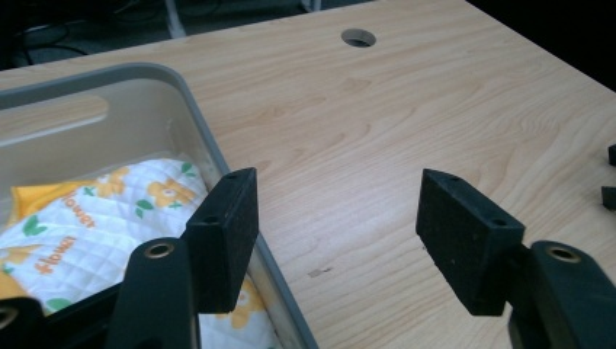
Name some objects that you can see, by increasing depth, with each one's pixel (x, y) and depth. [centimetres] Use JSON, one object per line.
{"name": "white floral cloth", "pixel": [66, 252], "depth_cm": 18.2}
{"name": "gray plastic bin", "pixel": [87, 125], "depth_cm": 24.0}

